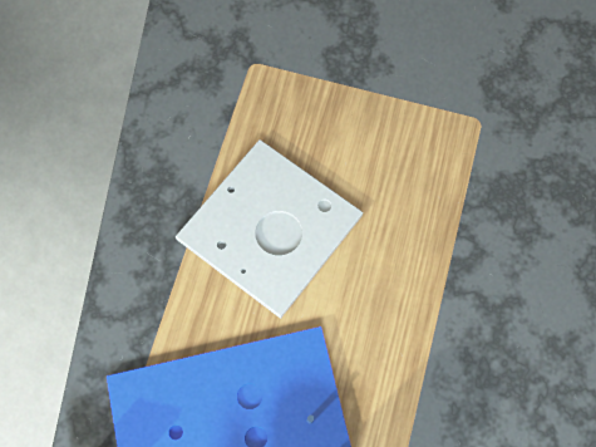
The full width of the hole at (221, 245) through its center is 0.4 in.
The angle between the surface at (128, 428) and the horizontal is 0 deg.
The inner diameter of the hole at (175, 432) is 0.5 in.
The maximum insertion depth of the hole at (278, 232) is 0.2 in.
